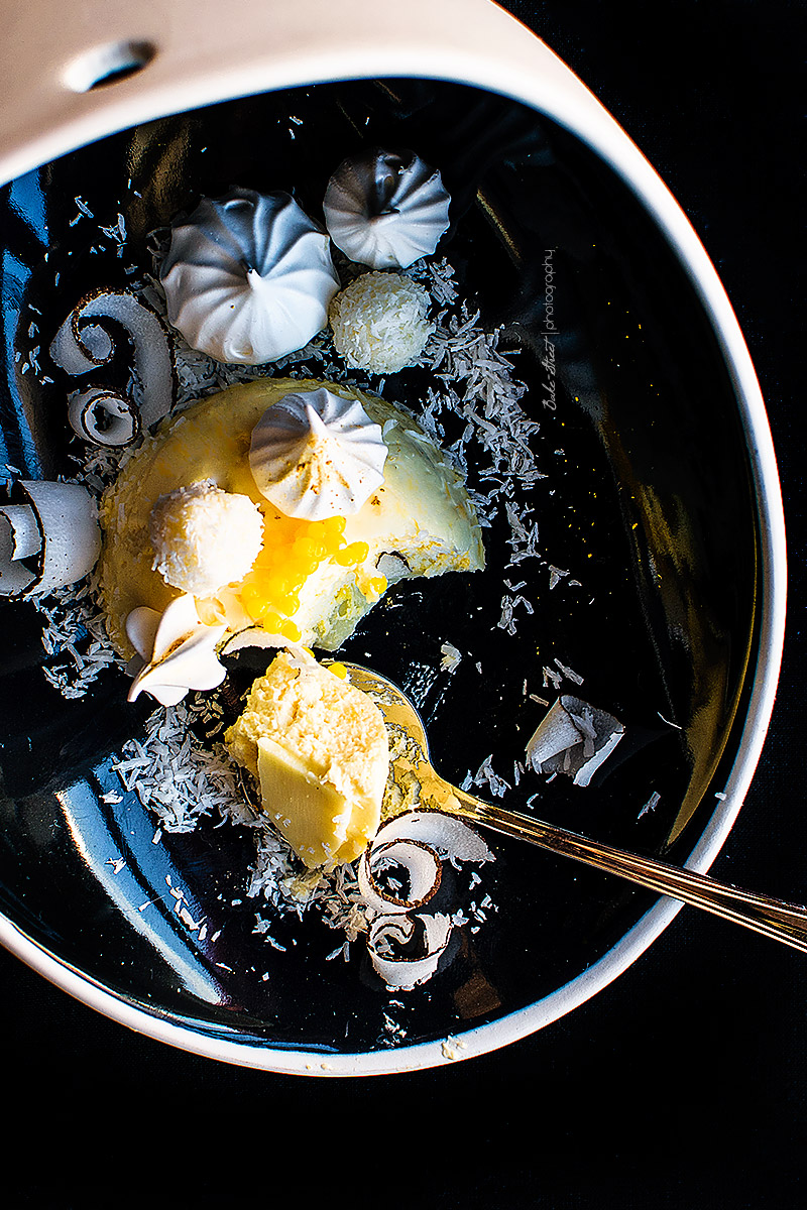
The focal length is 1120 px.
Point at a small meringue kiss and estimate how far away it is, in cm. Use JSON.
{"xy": [317, 455], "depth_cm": 22.8}
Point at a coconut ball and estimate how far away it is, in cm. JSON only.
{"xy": [205, 537], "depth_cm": 22.6}
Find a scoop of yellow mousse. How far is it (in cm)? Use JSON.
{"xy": [296, 550], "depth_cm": 24.1}
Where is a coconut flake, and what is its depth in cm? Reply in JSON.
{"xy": [101, 347], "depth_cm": 25.0}
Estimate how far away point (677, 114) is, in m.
0.270
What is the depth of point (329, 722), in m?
0.257
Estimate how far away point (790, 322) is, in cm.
27.5
